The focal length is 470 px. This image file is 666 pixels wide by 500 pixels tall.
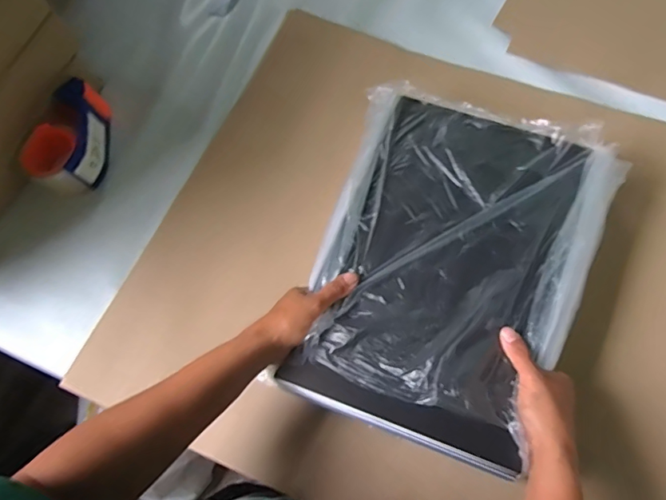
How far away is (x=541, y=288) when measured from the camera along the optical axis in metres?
0.480

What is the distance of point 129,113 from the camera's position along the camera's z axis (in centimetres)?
73.0

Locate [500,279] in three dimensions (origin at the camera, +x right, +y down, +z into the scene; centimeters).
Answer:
(17.9, 3.2, 48.9)

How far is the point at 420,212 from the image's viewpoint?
0.534 m

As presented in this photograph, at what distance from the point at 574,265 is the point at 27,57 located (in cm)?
70.9

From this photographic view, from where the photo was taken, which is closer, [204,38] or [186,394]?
[186,394]

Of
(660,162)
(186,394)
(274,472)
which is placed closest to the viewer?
(186,394)

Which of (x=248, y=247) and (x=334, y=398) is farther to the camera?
(x=248, y=247)

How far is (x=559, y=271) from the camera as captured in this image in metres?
0.484

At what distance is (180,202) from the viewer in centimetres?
65.5

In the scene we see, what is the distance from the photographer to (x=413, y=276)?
50.5cm

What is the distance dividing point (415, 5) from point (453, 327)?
1.762ft

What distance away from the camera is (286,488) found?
1.697 ft

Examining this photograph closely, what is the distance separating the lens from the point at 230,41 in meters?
0.763

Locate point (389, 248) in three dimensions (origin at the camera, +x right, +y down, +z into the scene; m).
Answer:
(0.064, -0.002, 0.523)

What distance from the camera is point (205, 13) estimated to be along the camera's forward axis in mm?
784

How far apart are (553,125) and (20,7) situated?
2.161 ft

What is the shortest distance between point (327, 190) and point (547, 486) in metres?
0.433

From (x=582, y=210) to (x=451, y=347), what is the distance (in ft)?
0.705

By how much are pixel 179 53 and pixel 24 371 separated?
39.36 inches

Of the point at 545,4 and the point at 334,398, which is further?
the point at 545,4

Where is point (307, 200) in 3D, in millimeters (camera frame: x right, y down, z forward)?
(-33, -67, 657)

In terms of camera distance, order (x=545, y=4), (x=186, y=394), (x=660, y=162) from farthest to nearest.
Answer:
(x=545, y=4)
(x=660, y=162)
(x=186, y=394)
